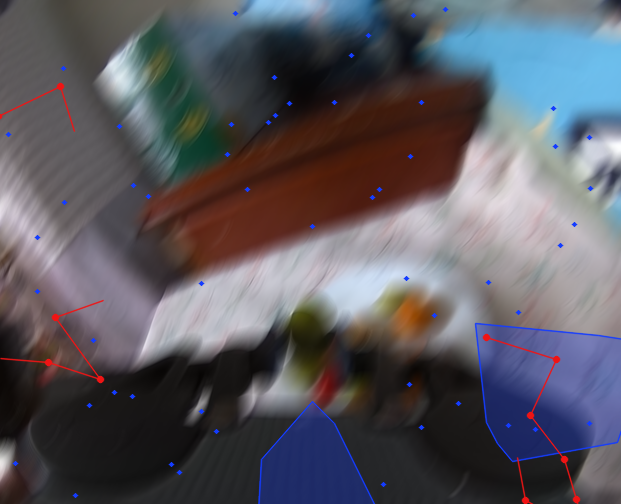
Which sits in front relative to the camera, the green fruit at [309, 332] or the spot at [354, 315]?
The green fruit at [309, 332].
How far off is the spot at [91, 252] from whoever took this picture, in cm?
48.8 cm.
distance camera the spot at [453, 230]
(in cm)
31.1 cm.
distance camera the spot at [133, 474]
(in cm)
3.3 cm.
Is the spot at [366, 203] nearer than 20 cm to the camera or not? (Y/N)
N.
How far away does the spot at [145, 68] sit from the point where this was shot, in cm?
23.5 cm.
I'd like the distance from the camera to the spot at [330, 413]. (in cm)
5.8 cm.
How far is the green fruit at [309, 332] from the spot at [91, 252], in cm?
57.7 cm.
